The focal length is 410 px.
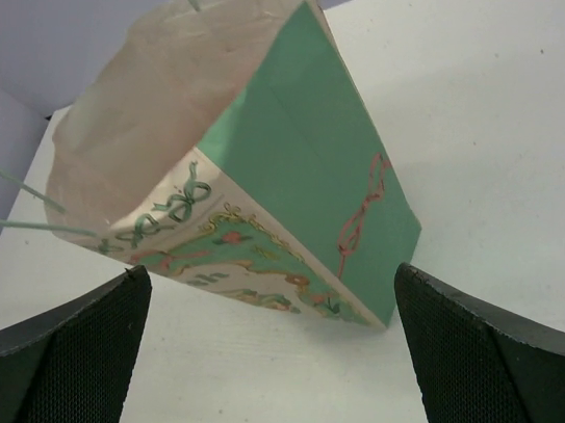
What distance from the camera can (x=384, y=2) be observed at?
0.59 metres

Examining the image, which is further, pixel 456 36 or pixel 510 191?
pixel 456 36

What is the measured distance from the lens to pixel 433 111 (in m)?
0.47

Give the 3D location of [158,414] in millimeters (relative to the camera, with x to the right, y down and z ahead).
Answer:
(-139, 227, 449)

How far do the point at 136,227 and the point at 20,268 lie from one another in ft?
2.10

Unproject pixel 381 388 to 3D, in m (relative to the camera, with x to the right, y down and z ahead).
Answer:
(0.087, 0.157, 0.360)

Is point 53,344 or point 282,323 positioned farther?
point 282,323

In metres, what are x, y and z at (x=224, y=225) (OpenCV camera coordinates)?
(-0.032, 0.008, 0.227)

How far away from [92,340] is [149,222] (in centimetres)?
11.6

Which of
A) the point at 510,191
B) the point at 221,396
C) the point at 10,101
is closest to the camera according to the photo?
the point at 510,191

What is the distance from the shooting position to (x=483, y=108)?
0.44 meters

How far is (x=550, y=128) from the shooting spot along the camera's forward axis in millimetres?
399

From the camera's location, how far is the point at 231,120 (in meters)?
0.20

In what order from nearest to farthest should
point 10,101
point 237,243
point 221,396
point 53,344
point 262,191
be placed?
point 53,344 < point 262,191 < point 237,243 < point 221,396 < point 10,101

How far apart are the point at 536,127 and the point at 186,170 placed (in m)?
0.37

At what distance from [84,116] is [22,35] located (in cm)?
63.1

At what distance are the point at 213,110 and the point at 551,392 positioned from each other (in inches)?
14.68

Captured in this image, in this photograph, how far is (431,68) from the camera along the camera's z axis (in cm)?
49.9

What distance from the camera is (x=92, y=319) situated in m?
0.10

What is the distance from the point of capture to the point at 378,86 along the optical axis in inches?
20.63

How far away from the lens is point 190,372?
1.492ft

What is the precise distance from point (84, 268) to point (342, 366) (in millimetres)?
440

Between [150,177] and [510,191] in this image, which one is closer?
[150,177]
